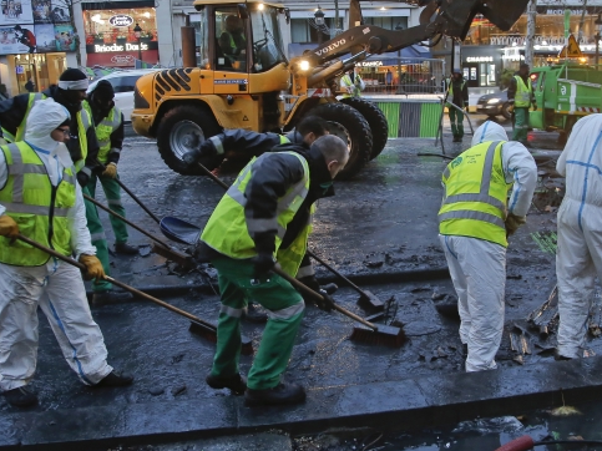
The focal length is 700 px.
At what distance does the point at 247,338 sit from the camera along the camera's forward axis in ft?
16.1

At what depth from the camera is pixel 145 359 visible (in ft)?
15.6

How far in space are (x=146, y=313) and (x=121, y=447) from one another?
2.26m

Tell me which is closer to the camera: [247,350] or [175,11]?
[247,350]

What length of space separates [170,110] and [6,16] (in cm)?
2917

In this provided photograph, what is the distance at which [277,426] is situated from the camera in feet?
11.5

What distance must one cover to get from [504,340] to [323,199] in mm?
4708

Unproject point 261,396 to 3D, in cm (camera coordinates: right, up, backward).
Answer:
(-21, -89, -364)

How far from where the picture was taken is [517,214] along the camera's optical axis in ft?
13.7

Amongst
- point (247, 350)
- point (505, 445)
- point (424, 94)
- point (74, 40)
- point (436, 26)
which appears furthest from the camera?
point (74, 40)

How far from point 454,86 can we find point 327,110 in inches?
245

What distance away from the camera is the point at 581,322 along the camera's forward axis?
4.37 m

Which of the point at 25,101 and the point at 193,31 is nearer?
the point at 25,101

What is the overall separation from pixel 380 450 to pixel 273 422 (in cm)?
55

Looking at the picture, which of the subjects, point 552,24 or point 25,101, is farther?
point 552,24

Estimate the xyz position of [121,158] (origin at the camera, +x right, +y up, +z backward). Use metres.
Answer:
(-3.55, 1.32, -13.91)

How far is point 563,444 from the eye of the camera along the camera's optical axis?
347 centimetres

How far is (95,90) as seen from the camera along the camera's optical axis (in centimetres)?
657

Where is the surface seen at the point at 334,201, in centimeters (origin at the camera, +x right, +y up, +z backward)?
(45, 32, -934)

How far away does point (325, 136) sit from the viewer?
3.65 m

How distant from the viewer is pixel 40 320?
5.51 m

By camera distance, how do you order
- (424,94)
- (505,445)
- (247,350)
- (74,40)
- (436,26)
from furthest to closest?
(74,40)
(424,94)
(436,26)
(247,350)
(505,445)

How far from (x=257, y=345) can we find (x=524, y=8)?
25.9 ft
